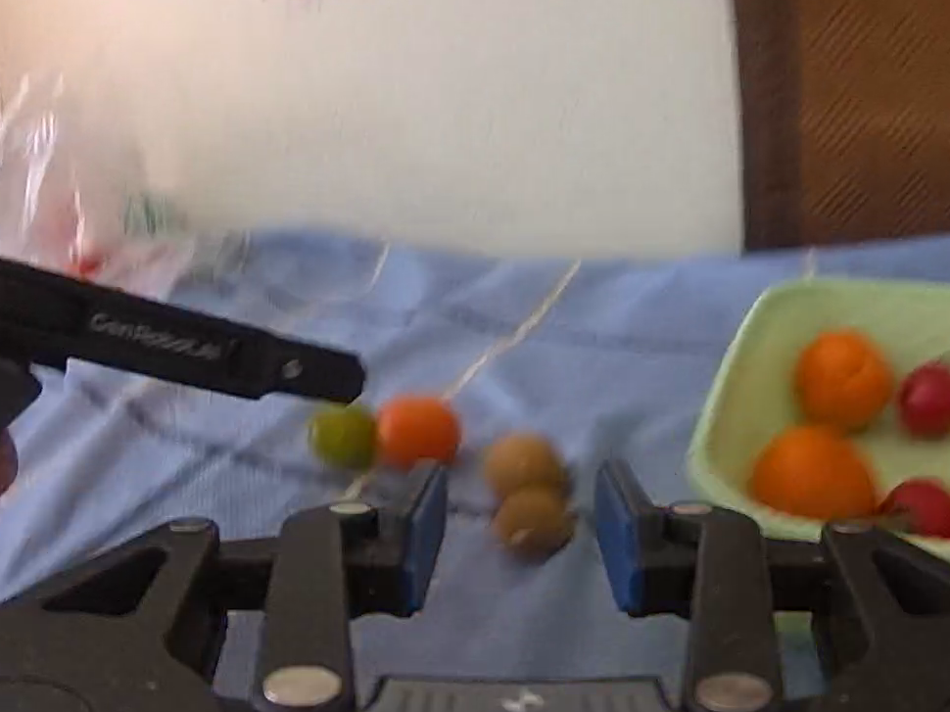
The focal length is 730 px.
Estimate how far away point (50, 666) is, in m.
0.051
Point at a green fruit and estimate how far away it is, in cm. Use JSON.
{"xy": [340, 434], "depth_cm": 26.7}
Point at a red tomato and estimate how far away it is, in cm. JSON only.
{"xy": [933, 403], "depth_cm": 24.2}
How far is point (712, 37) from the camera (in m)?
0.410
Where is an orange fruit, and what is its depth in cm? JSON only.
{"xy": [840, 371], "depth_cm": 25.0}
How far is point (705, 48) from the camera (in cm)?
41.4
